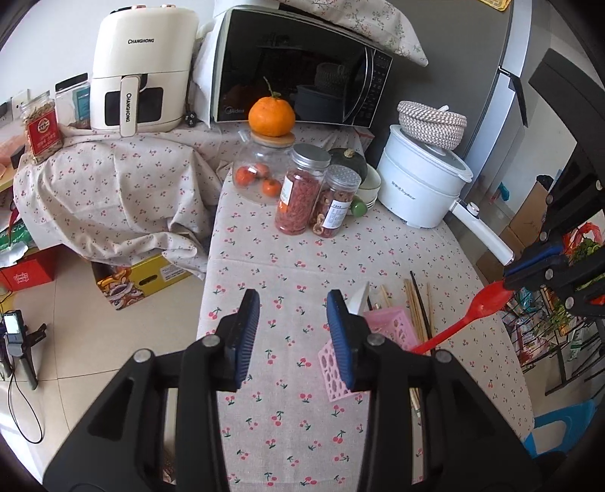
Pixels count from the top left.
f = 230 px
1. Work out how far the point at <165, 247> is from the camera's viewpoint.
I'd say 514 millimetres.
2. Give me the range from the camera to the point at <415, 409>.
Close to 211 millimetres.
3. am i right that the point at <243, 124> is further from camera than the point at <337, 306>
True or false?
true
